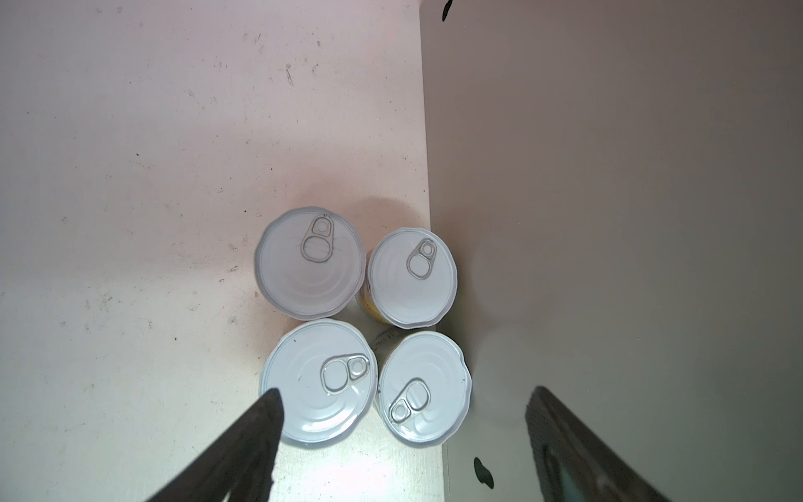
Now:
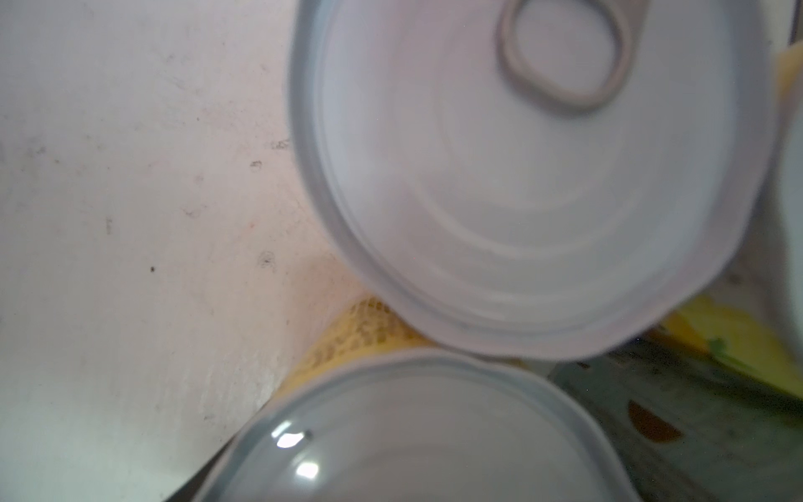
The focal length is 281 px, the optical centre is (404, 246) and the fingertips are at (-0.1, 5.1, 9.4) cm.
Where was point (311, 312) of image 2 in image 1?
[257, 337]
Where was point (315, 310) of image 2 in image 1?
[259, 335]
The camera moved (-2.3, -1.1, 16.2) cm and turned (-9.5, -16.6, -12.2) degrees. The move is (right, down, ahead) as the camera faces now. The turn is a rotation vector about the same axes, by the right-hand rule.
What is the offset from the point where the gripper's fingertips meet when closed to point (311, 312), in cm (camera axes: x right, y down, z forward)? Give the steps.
In image 1: (257, 337)
Lens distortion: small, but non-square pixels can throw off triangulation
Depth by eye ≈ 10.1 cm
Right of the camera ≈ -3.3 cm
Down from the camera ≈ 2.2 cm
Offset = (right, down, depth) - fingertips = (-3.3, 2.2, 10.1) - (-0.1, 5.1, 9.4) = (-3.2, -2.9, 0.7) cm
If I closed now, would that point be between the fingertips? no
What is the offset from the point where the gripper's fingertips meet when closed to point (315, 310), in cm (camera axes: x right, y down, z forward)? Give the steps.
In image 1: (259, 335)
Lens distortion: small, but non-square pixels can throw off triangulation
Depth by eye ≈ 10.1 cm
Right of the camera ≈ -3.2 cm
Down from the camera ≈ 2.1 cm
Offset = (right, down, depth) - fingertips = (-3.2, 2.1, 10.1) - (-0.1, 5.1, 9.4) = (-3.1, -3.0, 0.7) cm
If I closed now, would that point be between the fingertips? no
